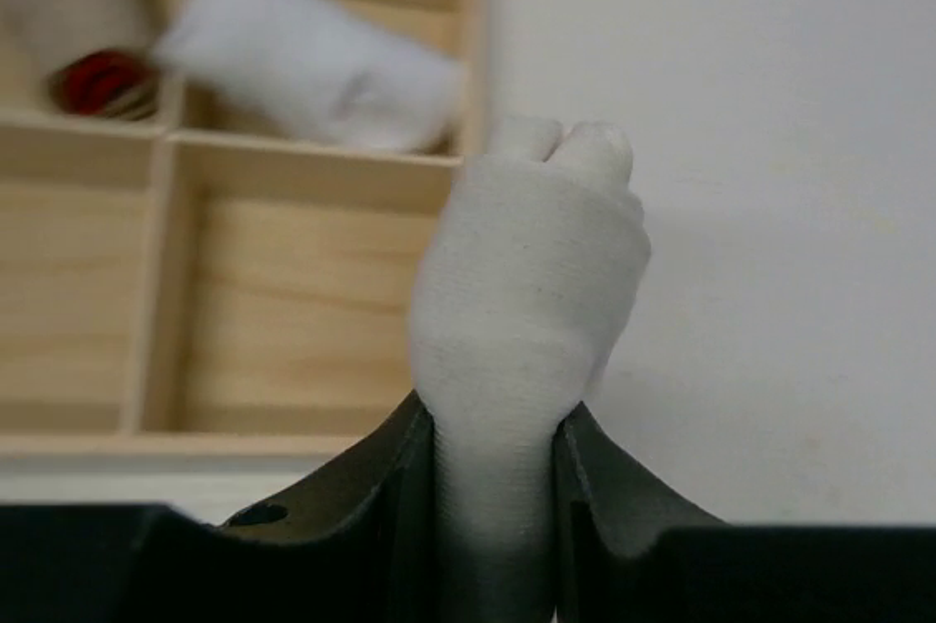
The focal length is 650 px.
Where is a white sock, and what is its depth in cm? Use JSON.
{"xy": [259, 38], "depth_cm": 24.3}
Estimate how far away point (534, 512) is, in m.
0.11
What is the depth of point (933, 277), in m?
0.38
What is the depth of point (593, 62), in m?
0.35
